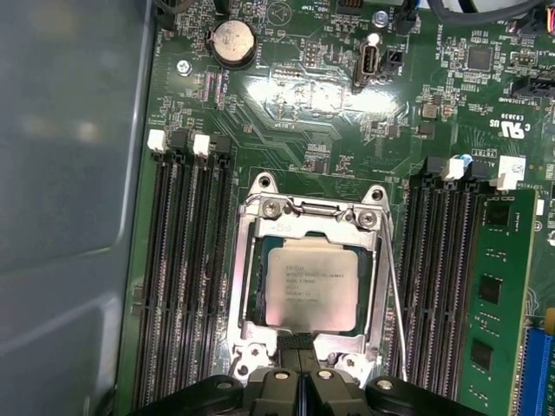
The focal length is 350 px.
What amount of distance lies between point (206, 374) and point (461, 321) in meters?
0.127

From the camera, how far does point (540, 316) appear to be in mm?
170

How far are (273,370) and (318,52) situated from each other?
0.477ft

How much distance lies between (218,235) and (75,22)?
0.101 meters

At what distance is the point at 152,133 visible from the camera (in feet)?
0.501

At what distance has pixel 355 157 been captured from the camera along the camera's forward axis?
0.170 m

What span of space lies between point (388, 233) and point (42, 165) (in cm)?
14.4

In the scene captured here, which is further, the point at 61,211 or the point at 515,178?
the point at 515,178

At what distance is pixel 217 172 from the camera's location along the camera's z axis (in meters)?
0.168

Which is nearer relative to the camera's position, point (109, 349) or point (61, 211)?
point (61, 211)

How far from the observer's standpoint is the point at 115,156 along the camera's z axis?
0.151 m

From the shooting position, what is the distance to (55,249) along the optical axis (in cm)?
11.7

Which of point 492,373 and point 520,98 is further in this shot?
point 520,98

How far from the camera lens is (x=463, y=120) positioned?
17.1 cm

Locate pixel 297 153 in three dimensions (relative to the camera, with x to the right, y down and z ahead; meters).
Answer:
(0.011, -0.029, 0.171)

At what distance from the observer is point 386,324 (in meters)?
0.169

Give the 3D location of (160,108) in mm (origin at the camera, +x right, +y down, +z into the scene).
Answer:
(-57, -51, 171)
